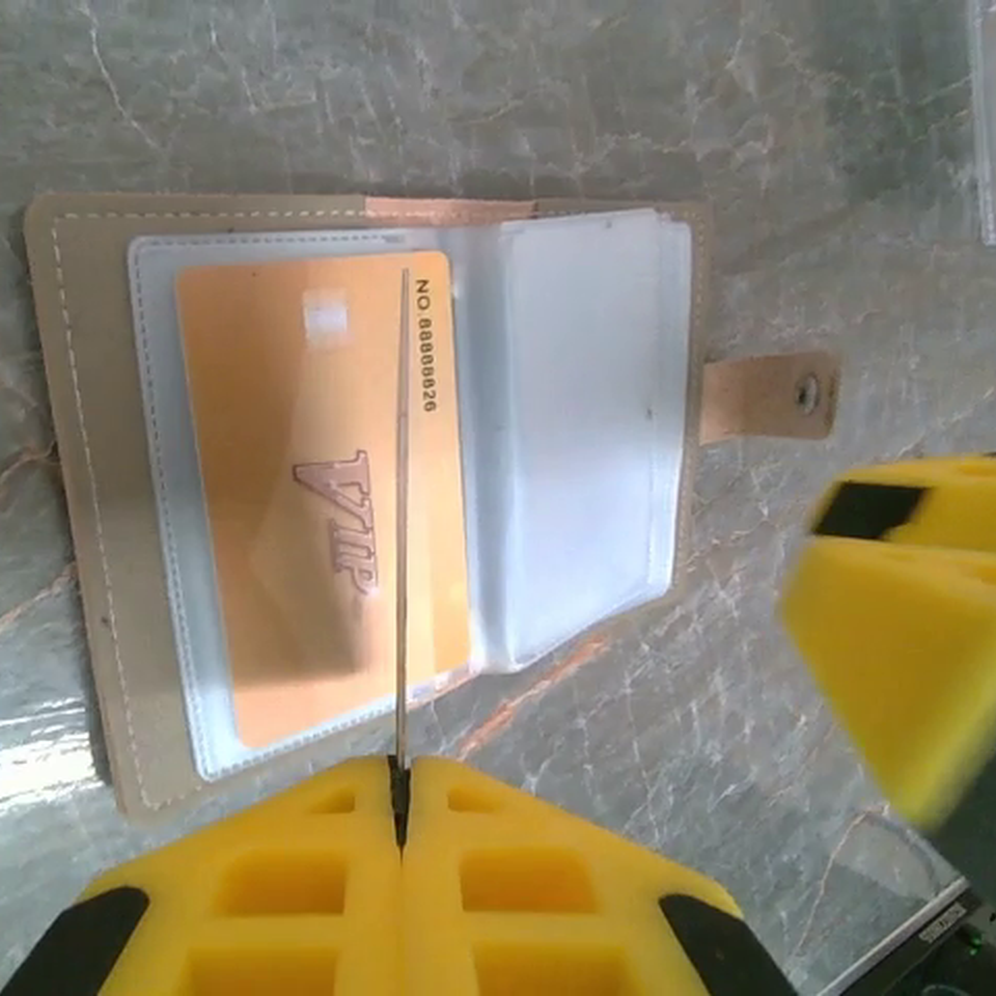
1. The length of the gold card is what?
8.5 cm.
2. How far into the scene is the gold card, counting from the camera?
14.0 cm.
